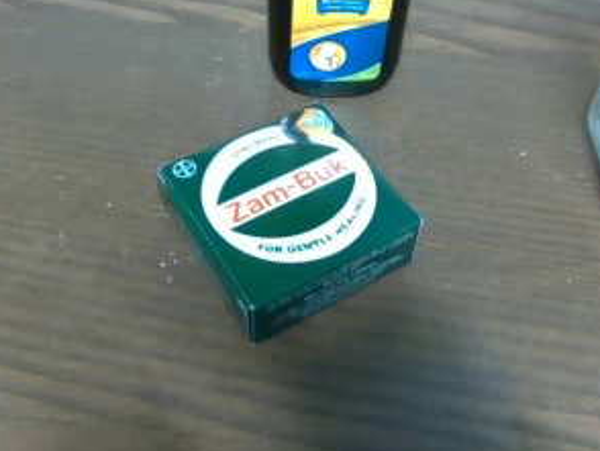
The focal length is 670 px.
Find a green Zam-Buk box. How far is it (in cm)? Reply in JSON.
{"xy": [301, 223], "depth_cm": 20.9}
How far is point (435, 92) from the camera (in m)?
0.275
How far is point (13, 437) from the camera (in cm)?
19.6
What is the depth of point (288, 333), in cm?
21.6
